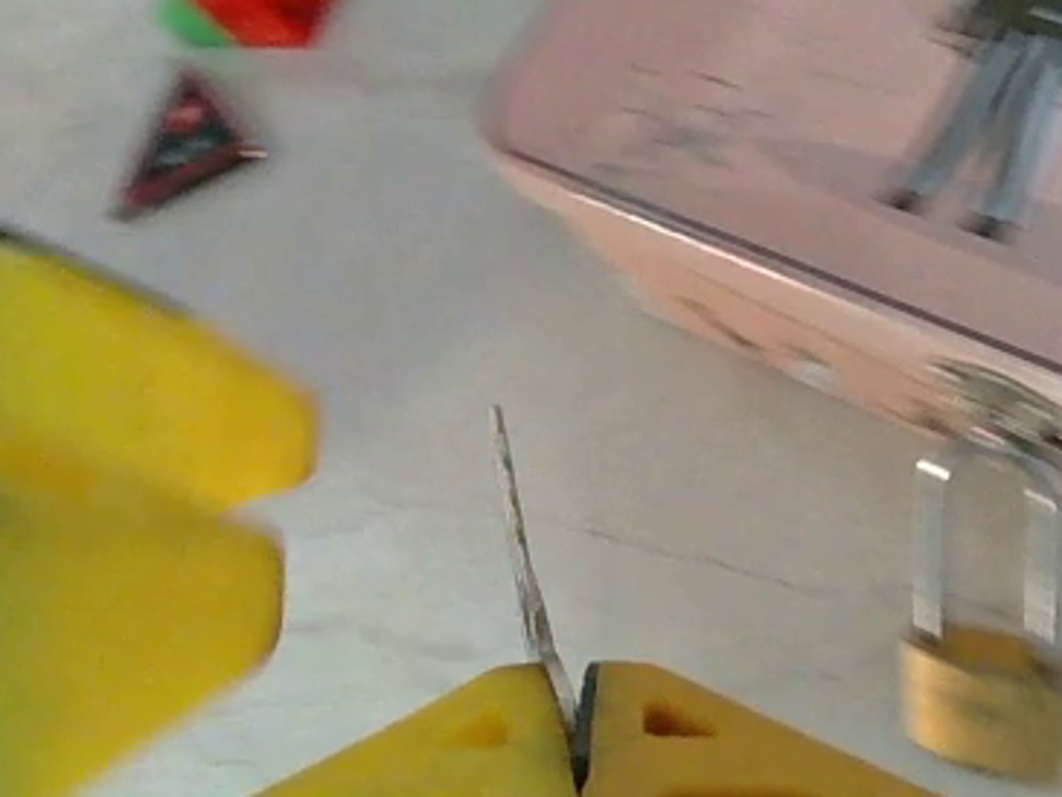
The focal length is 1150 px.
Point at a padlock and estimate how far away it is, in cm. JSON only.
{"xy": [984, 687], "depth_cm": 21.8}
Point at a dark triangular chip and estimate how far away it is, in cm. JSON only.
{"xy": [196, 143], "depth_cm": 41.2}
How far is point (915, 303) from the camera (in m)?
0.189
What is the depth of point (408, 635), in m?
0.304
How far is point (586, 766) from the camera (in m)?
0.074
